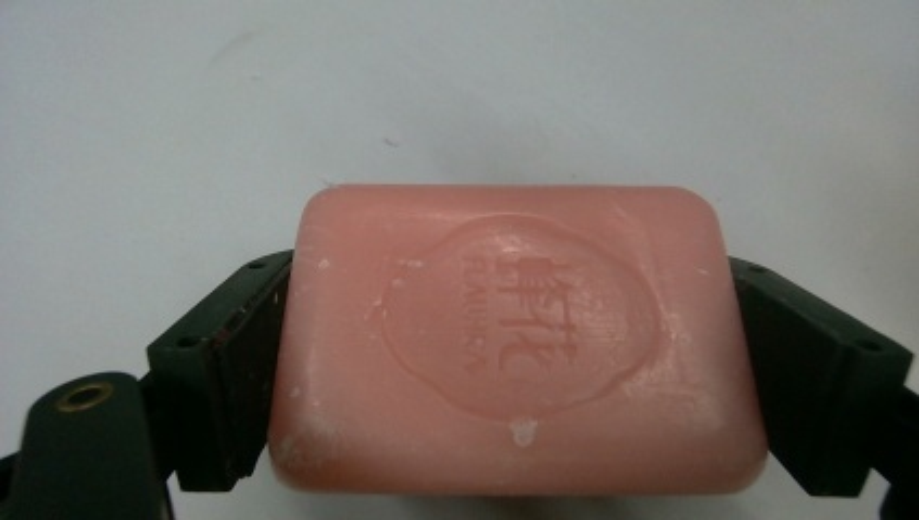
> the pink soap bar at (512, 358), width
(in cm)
It's about 5.0 centimeters across.
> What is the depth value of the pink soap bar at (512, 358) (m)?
0.072 meters, roughly.
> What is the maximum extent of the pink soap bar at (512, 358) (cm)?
It measures roughly 7.4 centimeters.
